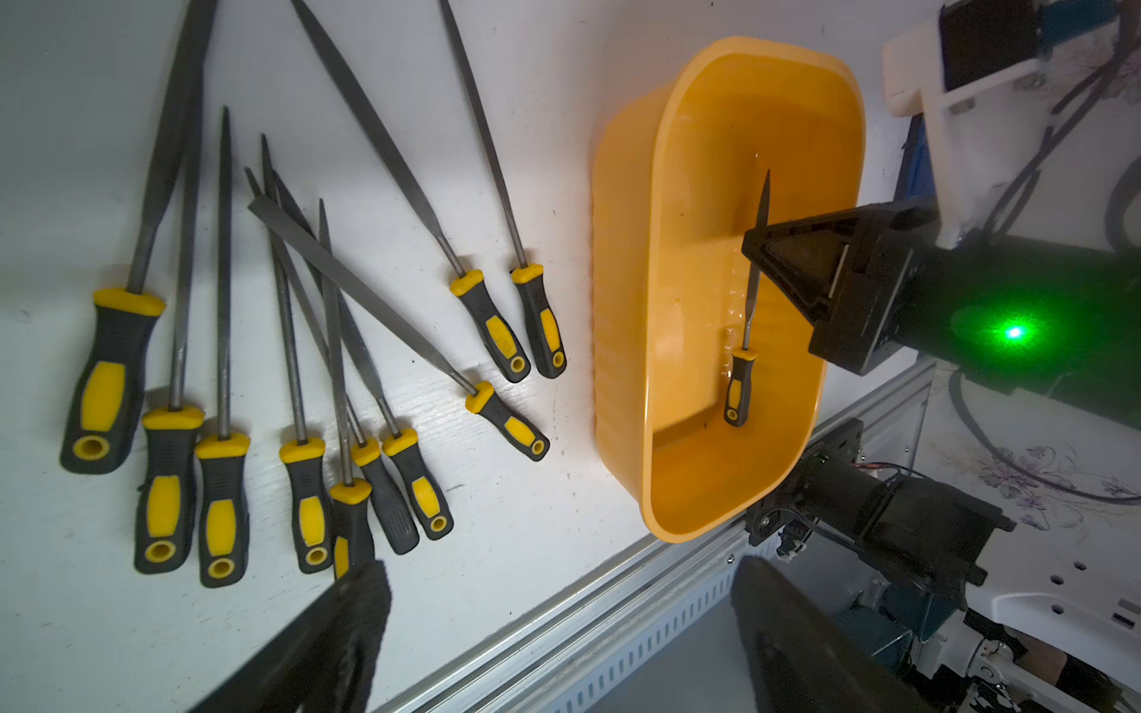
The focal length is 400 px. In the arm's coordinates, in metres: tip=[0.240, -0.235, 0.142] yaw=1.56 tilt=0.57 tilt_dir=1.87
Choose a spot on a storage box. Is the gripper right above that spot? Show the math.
Storage box: at (617, 277)
Spot straight below the gripper: (428, 385)
Gap right in the image ≈ 0.093 m
Gap up in the image ≈ 0.048 m
Image right, in the arm's axes = (cos(yaw), sin(yaw)) = (cos(1.56), sin(1.56)) = (0.011, 1.000)
Image up, in the arm's axes = (-sin(yaw), cos(yaw)) = (-1.000, 0.011)
Move = gap right × image right + gap up × image up = 0.093 × (0.011, 1.000) + 0.048 × (-1.000, 0.011) = (-0.047, 0.094) m
New position = tip + move = (0.240, -0.235) + (-0.047, 0.094) = (0.193, -0.141) m
Distance to move = √((-0.047)² + 0.094²) = 0.105 m
Lined up (within 0.02 m)? 0.105 ≥ 0.02, so no
